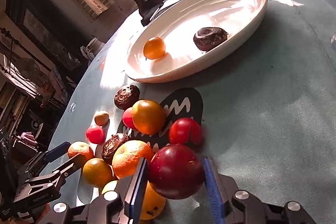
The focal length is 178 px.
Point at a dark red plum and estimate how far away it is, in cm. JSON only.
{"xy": [175, 170], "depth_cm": 10.4}
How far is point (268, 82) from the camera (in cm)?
14.8
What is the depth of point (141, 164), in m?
0.110
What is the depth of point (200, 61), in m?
0.168
